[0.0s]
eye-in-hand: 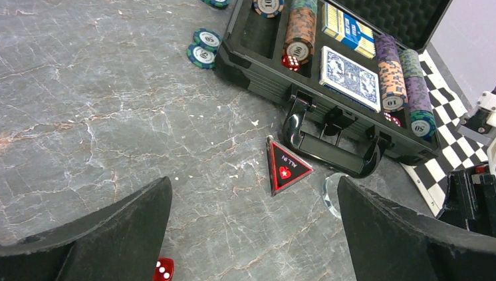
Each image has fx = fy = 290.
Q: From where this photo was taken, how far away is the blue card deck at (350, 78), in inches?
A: 14
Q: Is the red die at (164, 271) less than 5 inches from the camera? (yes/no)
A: no
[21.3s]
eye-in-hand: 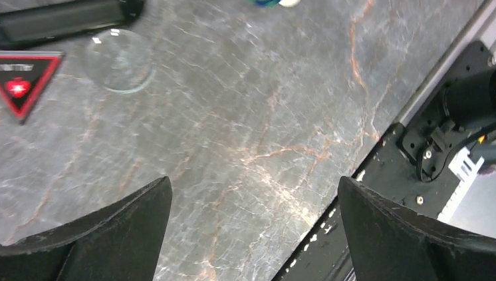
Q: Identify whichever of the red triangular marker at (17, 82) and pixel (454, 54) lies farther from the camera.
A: pixel (454, 54)
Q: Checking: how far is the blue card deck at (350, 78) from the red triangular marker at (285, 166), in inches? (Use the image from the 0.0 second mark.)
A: 6
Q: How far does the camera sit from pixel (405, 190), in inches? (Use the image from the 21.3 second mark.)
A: 13
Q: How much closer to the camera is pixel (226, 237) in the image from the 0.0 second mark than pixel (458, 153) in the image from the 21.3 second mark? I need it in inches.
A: 4
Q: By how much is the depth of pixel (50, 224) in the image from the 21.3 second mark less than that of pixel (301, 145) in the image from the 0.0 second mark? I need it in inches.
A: 3
